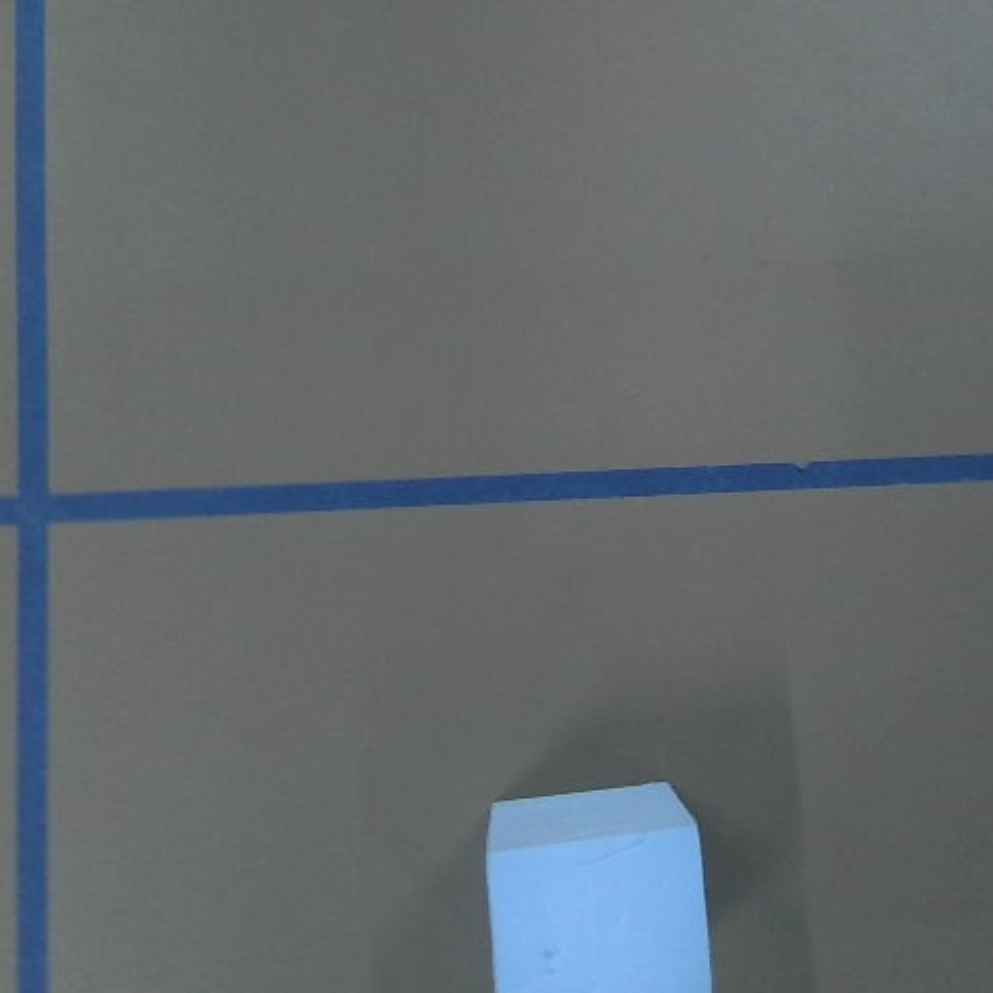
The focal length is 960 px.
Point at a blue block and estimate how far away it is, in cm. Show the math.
Position in the image: (594, 874)
Edges: (491, 901), (701, 886)
Size in the image = √((701 − 491)² + (901 − 886)²) = 211 px
Actual size ≈ 6.0 cm
Distance from the camera = focal length × actual size / size in the image = 960 × 6.0 / 211 = 27.3 cm
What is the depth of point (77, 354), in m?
0.332
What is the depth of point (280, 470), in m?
0.335
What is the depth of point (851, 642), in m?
0.347
